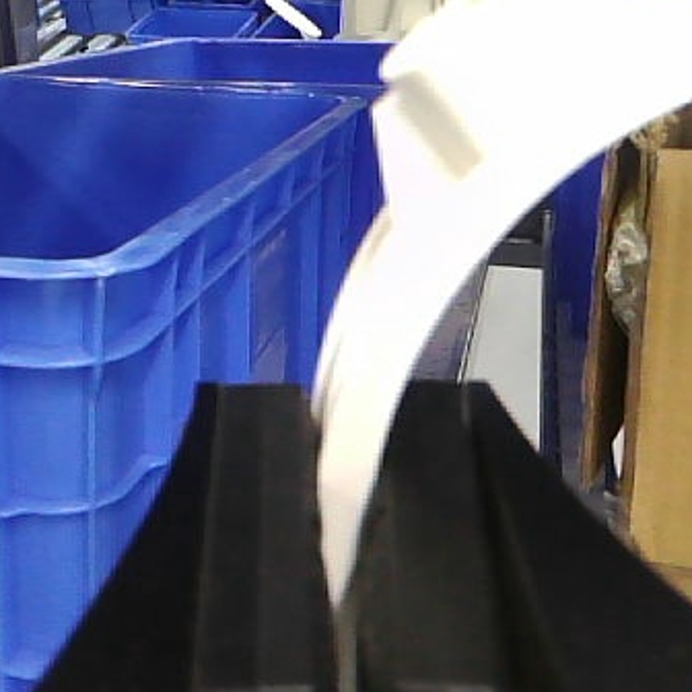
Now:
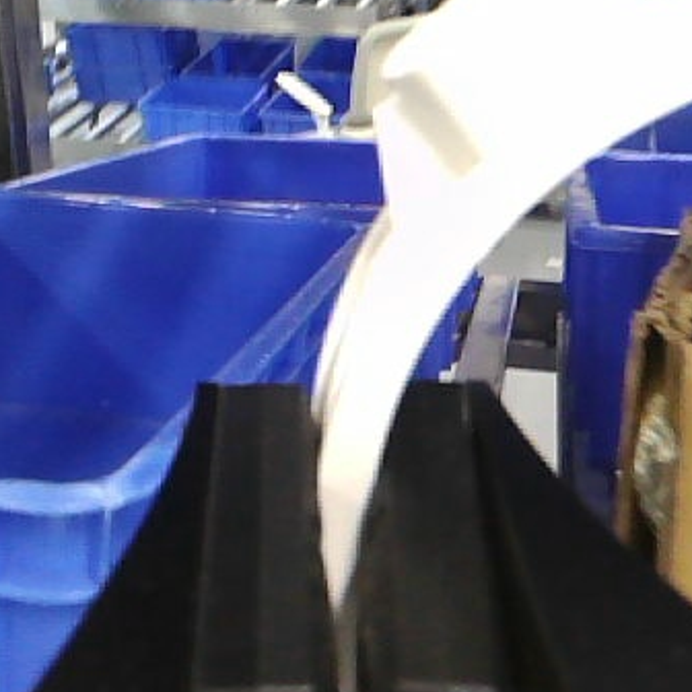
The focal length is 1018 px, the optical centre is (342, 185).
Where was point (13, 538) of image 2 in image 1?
[10, 308]
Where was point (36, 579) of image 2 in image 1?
[32, 348]
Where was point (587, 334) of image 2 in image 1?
[571, 203]
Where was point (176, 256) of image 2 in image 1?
[165, 133]
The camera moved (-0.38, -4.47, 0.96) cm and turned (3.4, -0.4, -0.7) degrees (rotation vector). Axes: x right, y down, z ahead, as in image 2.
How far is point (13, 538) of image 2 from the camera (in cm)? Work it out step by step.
Same point in image 1: (10, 308)
Lens distortion: small
Without the rotation = (10, 308) rotated by (-3.4, 0.4, 0.7) degrees = (13, 365)
Parallax in y = 365 - 538 = -173 px
Pixels from centre = 365 - 185 = 180 px
Depth = (focal length * move down - pixels from centre * move ahead) / parallax = (1018 * (-4.47) - 180 * 0.96) / (-173) = (-4550.46 - 172.8) / (-173) = -4723.26 / (-173) = 27.3 cm
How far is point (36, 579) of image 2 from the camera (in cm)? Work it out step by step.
Same point in image 1: (32, 348)
Lens distortion: small
Without the rotation = (32, 348) rotated by (-3.4, 0.4, 0.7) degrees = (34, 406)
Parallax in y = 406 - 579 = -173 px
Pixels from centre = 406 - 185 = 221 px
Depth = (focal length * move down - pixels from centre * move ahead) / parallax = (1018 * (-4.47) - 221 * 0.96) / (-173) = (-4550.46 - 212.16) / (-173) = -4762.62 / (-173) = 27.5 cm
